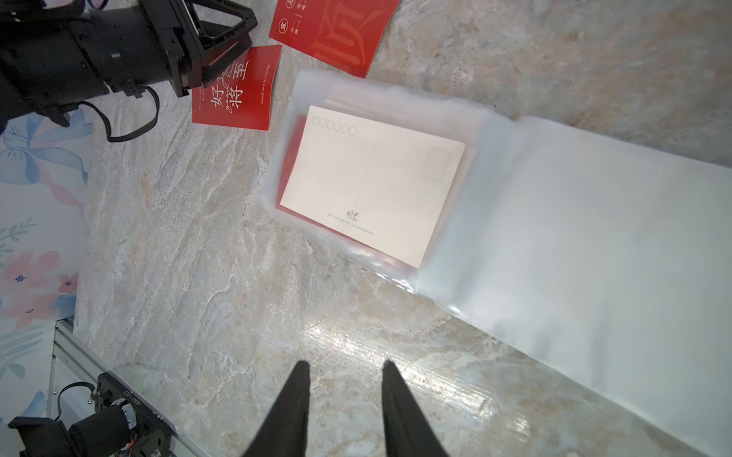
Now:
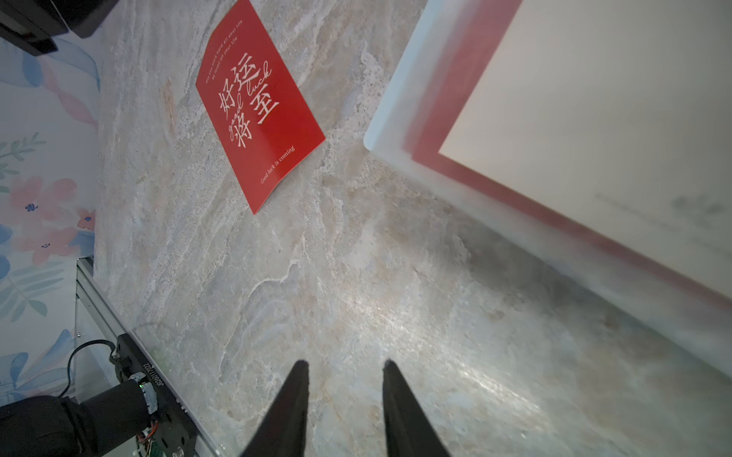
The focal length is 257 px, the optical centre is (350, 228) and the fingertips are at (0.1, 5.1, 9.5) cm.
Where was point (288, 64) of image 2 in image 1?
[220, 162]
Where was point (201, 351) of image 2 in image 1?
[173, 361]
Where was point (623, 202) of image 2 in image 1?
[335, 215]
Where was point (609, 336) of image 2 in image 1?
[364, 274]
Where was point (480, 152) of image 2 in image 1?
[294, 202]
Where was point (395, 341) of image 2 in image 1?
[288, 306]
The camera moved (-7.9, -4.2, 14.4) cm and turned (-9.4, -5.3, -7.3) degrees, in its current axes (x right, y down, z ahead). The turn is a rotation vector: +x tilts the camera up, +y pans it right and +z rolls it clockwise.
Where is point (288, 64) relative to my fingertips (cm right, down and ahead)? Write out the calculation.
In image 1: (220, 162)
Lens distortion: small
Without the rotation = (220, 162) rotated by (9.4, 5.3, 7.3) degrees = (254, 103)
Disparity in y = 103 - 64 = 39 px
Pixels from centre = 103 - 228 = -125 px
Depth = (focal length * move down - pixels from centre * move ahead) / disparity = (257 * (-4.2) - (-125) * 14.4) / 39 = (-1079.4 - (-1800)) / 39 = 720.6 / 39 = 18.5 cm
Right of the camera ≈ -4.5 cm
Down from the camera ≈ -11.1 cm
Offset = (right, down, depth) - fingertips = (-4.5, -11.1, 18.5) - (0.1, 5.1, 9.5) = (-4.6, -16.2, 9.0) cm
Between the fingers? no
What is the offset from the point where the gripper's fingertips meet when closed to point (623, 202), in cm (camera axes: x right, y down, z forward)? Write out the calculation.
In image 1: (335, 215)
Lens distortion: small
Without the rotation = (335, 215) rotated by (9.4, 5.3, 7.3) degrees = (363, 172)
Disparity in x = 363 - 623 = -260 px
Pixels from centre = 363 - 350 = 13 px
Depth = (focal length * move right - pixels from centre * move ahead) / disparity = (257 * (-7.9) - 13 * 14.4) / (-260) = (-2030.3 - 187.2) / (-260) = -2217.5 / (-260) = 8.5 cm
Right of the camera = (x - centre x) * depth / focal length = (623 - 350) * 8.5 / 257 = 9.0 cm
Down from the camera = (y - centre y) * depth / focal length = (202 - 228) * 8.5 / 257 = -0.9 cm
Offset = (right, down, depth) - fingertips = (9.0, -0.9, 8.5) - (0.1, 5.1, 9.5) = (8.9, -6.0, -1.0) cm
Between the fingers? no
